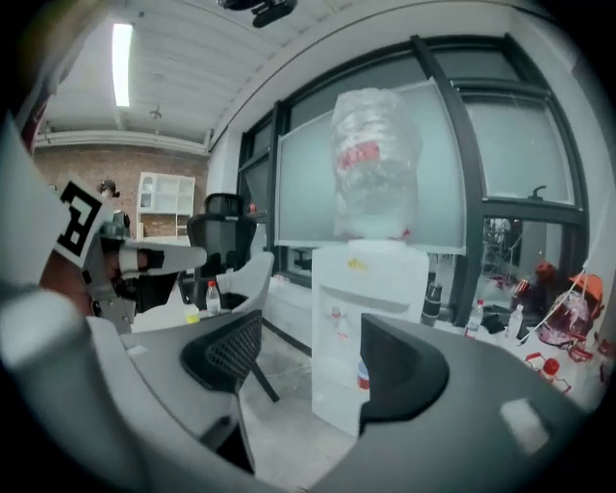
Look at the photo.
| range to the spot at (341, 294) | 40.4 centimetres |
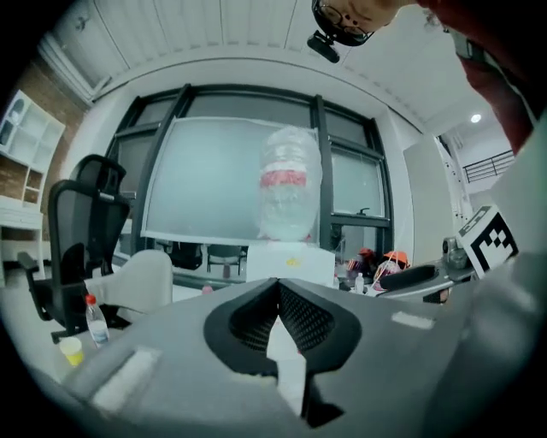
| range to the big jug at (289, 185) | 44.4 centimetres |
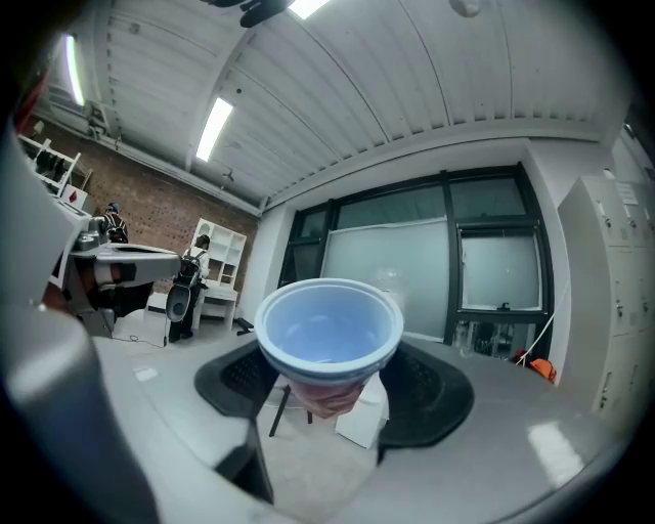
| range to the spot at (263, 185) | 274.3 centimetres |
